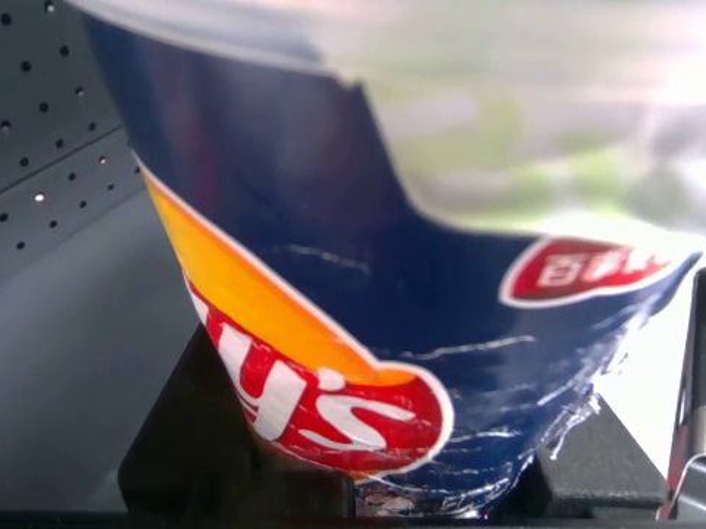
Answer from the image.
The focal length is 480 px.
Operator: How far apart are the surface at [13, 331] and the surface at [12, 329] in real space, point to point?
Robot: 0.1 centimeters
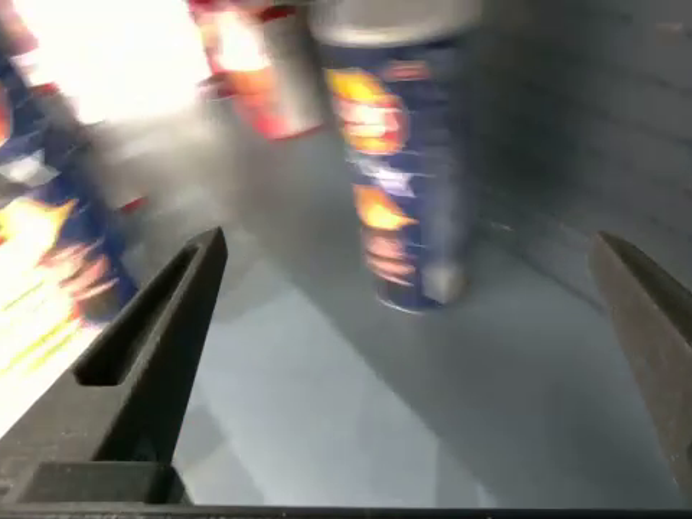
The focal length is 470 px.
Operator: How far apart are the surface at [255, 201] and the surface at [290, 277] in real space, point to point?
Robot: 11.3 centimeters
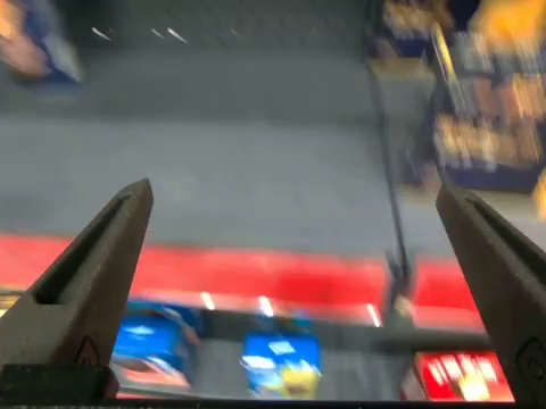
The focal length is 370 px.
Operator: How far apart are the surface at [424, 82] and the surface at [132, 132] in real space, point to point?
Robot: 29.5 centimeters
